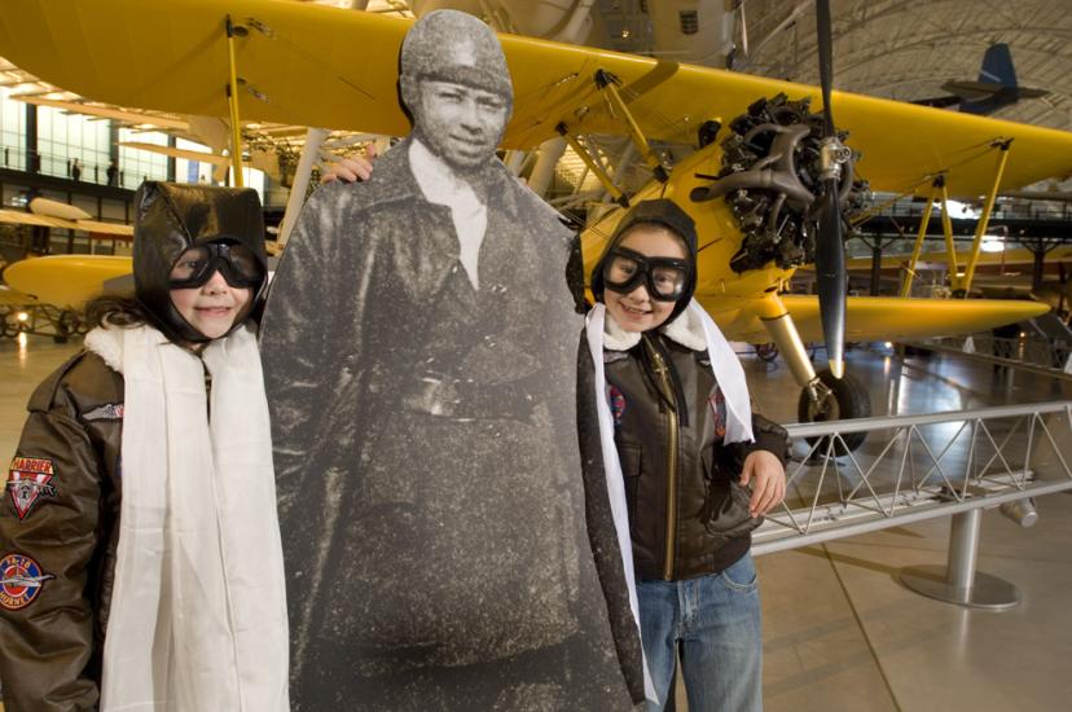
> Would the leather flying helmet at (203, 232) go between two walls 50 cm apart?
Yes
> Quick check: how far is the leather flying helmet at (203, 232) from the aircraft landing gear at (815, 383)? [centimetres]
Straight line: 371.1 cm.
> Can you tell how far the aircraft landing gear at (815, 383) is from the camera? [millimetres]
Around 4301 mm.
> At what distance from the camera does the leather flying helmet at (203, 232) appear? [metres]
It's 1.199 m away.
